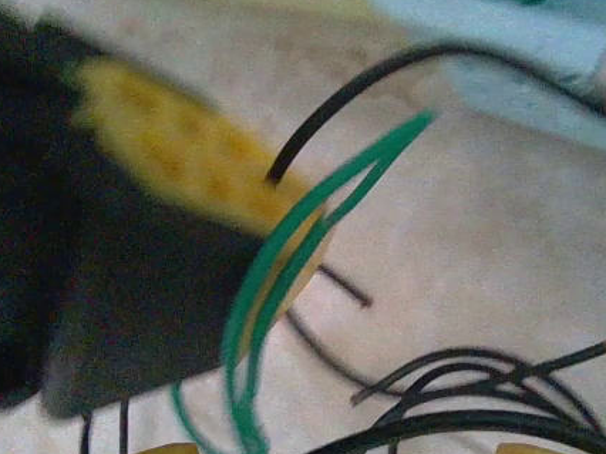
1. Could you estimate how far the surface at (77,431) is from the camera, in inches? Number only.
9.8
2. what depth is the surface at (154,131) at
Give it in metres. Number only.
0.104
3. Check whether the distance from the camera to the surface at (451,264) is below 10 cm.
nope
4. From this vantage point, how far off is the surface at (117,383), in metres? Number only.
0.107
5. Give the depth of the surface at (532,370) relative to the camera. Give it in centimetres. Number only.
17.4
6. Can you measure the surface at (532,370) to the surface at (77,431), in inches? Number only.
7.7
